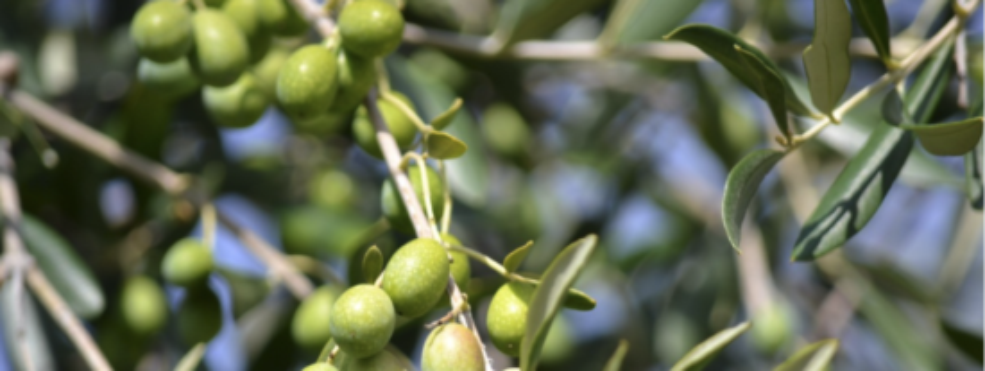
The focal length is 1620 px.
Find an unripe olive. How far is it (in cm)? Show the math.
Pixel: (416, 276)
Endpoints: (402, 314), (430, 239)
Span in pixels = √((430 − 402)² + (314 − 239)²) = 80 px
Physical span ≈ 1.8 cm
Distance = focal length × physical span ÷ span in pixels = 1620 × 1.8 ÷ 80 = 36.5 cm
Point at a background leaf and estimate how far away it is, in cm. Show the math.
Pixel: (63, 269)
Endpoints: (24, 215), (97, 314)
Span in pixels = √((97 − 24)² + (314 − 215)²) = 123 px
Physical span ≈ 4.1 cm
Distance = focal length × physical span ÷ span in pixels = 1620 × 4.1 ÷ 123 = 54.0 cm
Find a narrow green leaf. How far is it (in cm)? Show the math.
Pixel: (733, 60)
Endpoints: (683, 25), (812, 113)
Span in pixels = √((812 − 683)² + (113 − 25)²) = 156 px
Physical span ≈ 3.8 cm
Distance = focal length × physical span ÷ span in pixels = 1620 × 3.8 ÷ 156 = 39.5 cm
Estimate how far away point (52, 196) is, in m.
0.631
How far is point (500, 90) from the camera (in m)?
0.703
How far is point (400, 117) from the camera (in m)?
0.442
